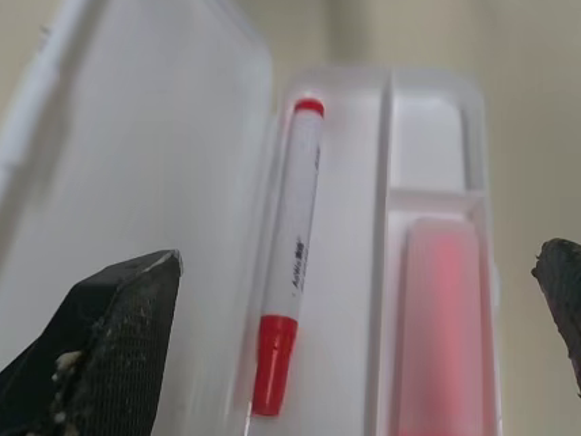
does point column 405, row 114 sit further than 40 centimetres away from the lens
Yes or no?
no
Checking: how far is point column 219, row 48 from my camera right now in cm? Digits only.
20.9
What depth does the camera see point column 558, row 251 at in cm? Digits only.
9.3
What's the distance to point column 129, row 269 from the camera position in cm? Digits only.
8.7
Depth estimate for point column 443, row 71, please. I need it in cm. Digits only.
23.4
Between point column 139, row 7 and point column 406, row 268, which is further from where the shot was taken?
point column 406, row 268
